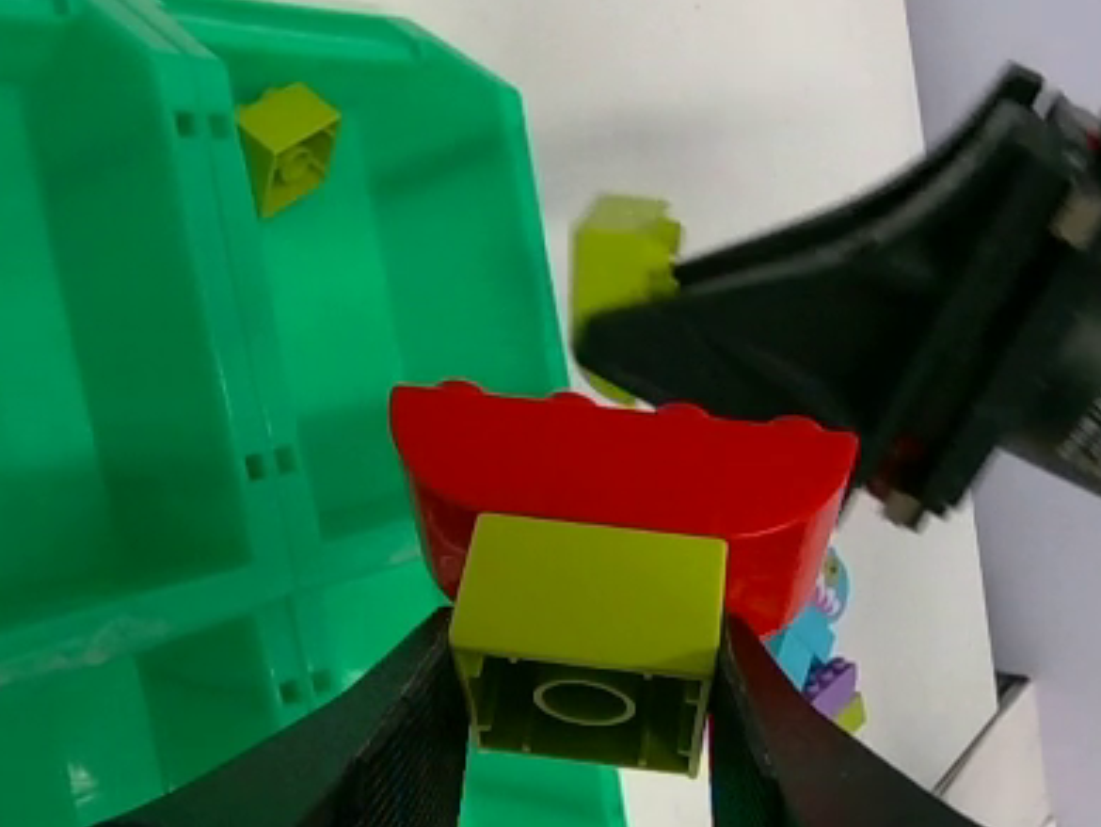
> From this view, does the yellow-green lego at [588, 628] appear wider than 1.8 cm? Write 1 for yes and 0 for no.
1
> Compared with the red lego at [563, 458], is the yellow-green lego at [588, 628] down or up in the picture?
Down
